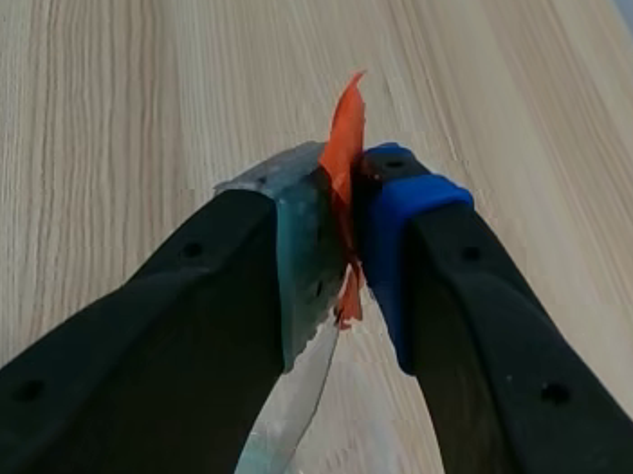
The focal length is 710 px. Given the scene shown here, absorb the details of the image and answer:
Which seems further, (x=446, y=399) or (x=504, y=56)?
(x=504, y=56)

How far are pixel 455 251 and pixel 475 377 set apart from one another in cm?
2.2

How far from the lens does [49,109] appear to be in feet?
1.372

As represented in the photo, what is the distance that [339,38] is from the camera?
501mm

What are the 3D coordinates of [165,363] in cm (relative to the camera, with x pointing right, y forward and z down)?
(-1.6, 7.9, 1.3)

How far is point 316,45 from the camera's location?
0.492m

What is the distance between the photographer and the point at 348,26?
0.509m

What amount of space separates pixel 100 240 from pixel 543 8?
41.6 cm

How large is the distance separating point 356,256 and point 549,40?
1.641 feet

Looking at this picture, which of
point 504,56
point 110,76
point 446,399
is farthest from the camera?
point 504,56

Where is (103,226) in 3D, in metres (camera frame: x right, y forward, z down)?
(-0.110, 0.392, -0.007)

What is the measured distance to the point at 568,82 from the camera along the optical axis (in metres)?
0.543

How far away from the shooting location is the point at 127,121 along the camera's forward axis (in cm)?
42.7

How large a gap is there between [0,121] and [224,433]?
0.359 m

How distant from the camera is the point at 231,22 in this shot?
483 millimetres

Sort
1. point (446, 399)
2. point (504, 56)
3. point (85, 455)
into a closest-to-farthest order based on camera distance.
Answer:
1. point (85, 455)
2. point (446, 399)
3. point (504, 56)

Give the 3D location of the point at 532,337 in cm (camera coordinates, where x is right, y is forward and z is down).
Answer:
(2.3, 7.3, 1.1)

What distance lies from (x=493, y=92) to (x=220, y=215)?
0.451m

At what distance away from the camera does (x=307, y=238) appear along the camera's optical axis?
116mm

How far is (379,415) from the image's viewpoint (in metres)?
0.379

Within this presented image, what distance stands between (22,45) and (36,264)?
0.143 metres

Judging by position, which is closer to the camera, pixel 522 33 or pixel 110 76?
pixel 110 76

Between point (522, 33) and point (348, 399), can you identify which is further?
point (522, 33)
